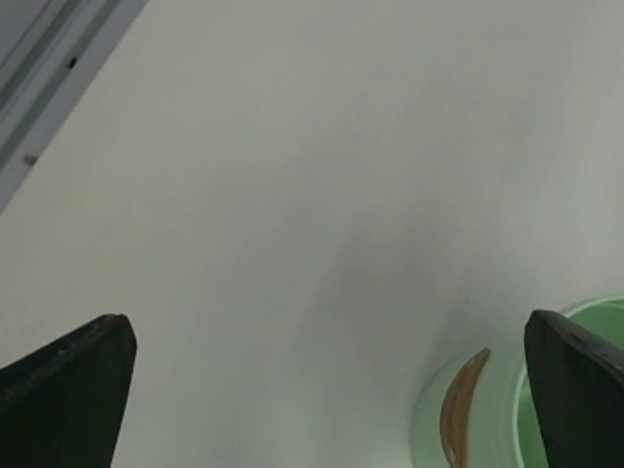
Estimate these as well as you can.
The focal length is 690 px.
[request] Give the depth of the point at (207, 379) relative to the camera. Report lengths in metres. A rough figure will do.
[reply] 0.38m.
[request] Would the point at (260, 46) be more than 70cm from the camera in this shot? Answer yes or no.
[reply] No.
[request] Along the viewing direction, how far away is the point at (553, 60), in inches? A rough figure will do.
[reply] 18in.
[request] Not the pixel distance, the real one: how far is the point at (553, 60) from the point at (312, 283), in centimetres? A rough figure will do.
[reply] 23cm.
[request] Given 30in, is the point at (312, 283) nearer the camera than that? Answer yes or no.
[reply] Yes.
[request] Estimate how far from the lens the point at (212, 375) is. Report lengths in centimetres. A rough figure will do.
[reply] 38cm.
